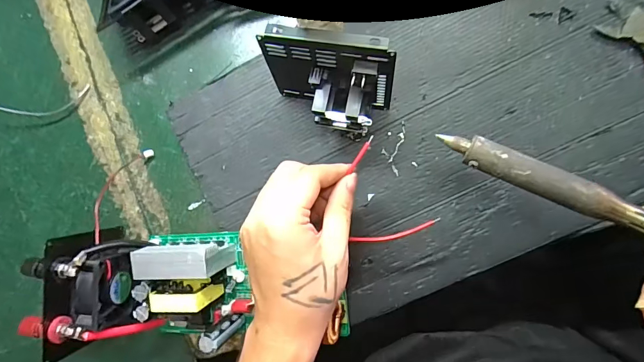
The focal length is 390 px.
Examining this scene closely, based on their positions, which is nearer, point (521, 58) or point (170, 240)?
point (521, 58)

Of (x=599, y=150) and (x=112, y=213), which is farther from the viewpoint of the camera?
(x=112, y=213)

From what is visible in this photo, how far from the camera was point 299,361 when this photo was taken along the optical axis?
0.260 meters

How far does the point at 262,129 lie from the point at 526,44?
237 millimetres

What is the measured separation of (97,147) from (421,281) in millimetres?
336

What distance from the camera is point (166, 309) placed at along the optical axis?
0.321 meters

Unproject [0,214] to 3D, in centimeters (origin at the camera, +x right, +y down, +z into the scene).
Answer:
(-33.3, 3.4, 40.6)

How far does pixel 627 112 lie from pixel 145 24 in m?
0.421

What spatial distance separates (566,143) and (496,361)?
0.632 ft

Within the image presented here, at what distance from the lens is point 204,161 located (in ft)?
1.202

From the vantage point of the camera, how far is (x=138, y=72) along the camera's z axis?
38.0 centimetres

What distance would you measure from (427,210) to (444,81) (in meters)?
0.112

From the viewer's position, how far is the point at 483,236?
0.329 metres

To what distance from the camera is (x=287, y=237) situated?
0.806 ft

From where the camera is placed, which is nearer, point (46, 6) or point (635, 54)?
point (635, 54)

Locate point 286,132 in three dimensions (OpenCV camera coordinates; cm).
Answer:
(-3.3, -4.4, 35.8)

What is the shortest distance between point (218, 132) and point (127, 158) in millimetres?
101

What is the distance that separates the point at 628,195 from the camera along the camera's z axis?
313 mm

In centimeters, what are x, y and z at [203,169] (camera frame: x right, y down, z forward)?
(-11.2, -1.1, 36.8)

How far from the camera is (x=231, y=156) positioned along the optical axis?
0.365 m

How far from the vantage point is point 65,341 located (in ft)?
1.023
